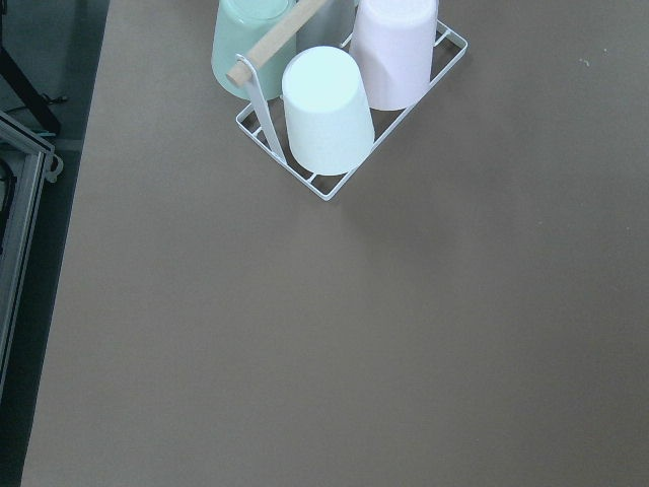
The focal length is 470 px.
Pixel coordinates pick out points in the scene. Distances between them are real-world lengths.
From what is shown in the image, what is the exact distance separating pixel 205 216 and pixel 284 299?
121 mm

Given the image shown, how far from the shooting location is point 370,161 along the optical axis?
1.610 feet

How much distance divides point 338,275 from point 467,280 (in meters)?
0.126

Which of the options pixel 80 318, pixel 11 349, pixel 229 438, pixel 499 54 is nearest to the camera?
pixel 229 438

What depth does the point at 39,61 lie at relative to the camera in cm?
150.7

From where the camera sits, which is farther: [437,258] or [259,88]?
[437,258]

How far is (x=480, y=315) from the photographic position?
45.2 centimetres

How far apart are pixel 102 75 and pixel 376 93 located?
1.077 feet

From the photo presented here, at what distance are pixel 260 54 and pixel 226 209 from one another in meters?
0.195

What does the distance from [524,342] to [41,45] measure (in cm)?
171.3

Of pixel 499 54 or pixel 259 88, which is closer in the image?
pixel 259 88

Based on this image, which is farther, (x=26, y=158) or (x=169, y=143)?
(x=26, y=158)

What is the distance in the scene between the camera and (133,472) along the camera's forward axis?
441mm

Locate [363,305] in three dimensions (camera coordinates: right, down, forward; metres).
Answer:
(0.038, 0.058, 0.460)

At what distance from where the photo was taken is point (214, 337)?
1.516 feet

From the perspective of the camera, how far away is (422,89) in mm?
411

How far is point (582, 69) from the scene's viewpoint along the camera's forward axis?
49.8 centimetres

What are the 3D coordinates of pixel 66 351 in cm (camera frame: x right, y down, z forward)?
(-25.7, 10.5, 46.8)

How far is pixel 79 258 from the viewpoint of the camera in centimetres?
48.7

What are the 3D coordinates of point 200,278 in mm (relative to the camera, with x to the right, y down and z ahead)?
(-126, 32, 475)

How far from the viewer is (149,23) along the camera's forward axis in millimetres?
541

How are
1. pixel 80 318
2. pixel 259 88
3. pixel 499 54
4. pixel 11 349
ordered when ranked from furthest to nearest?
pixel 11 349
pixel 499 54
pixel 80 318
pixel 259 88

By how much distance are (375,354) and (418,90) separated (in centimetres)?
24.3
